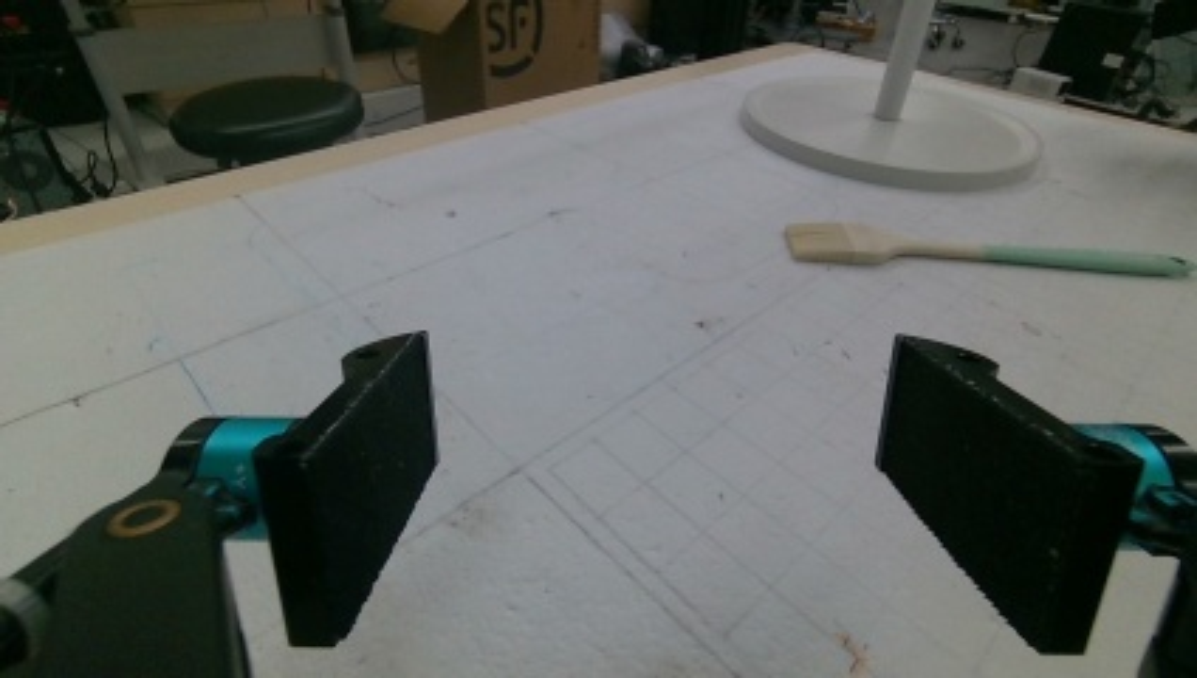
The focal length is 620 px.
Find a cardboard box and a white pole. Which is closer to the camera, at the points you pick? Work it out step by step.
Cardboard box: at (509, 49), depth ≈ 167.4 cm
White pole: at (913, 35), depth ≈ 41.6 cm
Comparison: 41.6 < 167.4
Closer: white pole
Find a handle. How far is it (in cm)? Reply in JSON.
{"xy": [1085, 261], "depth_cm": 30.8}
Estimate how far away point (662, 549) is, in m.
0.175
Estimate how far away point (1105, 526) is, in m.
0.064
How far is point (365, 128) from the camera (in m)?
2.183
